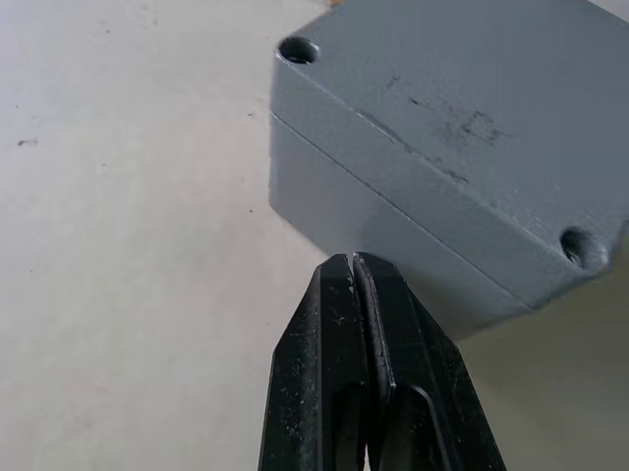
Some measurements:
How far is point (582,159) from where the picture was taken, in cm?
The camera is 7 centimeters from point (582,159).
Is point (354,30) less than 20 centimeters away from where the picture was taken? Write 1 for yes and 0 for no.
1
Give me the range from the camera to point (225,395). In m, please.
Estimated at 0.10 meters.
